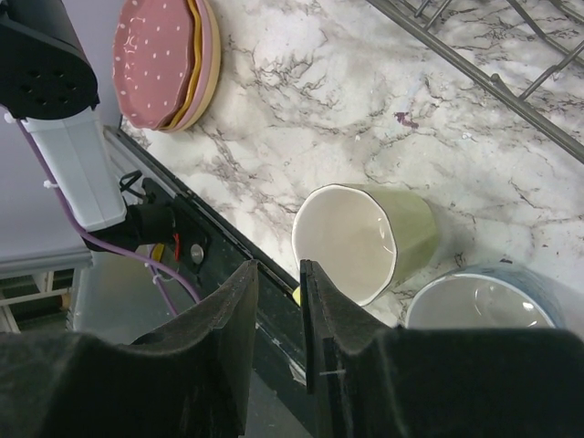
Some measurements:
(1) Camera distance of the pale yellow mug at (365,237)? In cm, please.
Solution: 35.0 cm.
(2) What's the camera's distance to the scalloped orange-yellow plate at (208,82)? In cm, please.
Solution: Approximately 45.0 cm.
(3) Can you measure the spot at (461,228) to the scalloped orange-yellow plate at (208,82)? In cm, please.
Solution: About 34.3 cm.
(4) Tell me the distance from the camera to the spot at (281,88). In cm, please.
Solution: The spot at (281,88) sits about 41.2 cm away.
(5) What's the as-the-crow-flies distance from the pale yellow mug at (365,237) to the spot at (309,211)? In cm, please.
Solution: Somewhere around 11.0 cm.
